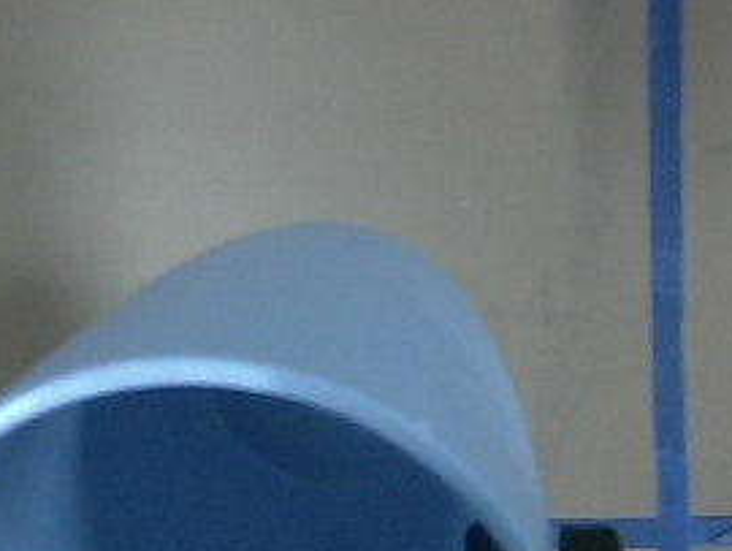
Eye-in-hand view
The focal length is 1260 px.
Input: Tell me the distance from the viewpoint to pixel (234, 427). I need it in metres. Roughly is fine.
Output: 0.24 metres
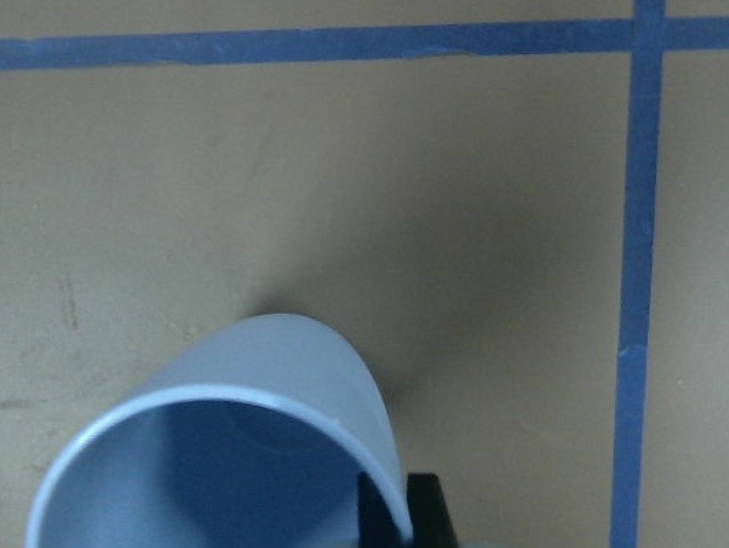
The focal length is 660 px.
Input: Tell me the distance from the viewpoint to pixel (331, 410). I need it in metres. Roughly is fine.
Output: 0.13 metres
